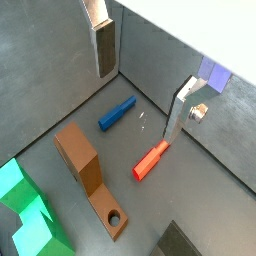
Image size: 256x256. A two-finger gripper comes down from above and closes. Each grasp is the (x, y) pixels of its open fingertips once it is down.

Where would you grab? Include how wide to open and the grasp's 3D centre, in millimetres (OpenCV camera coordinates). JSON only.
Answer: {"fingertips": [[106, 109], [134, 117]], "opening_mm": 69, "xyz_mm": [-11, -28, 369]}

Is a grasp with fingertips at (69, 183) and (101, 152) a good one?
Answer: Yes

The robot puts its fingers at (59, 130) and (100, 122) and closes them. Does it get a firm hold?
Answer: No

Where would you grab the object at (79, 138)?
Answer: [[76, 193], [106, 161]]

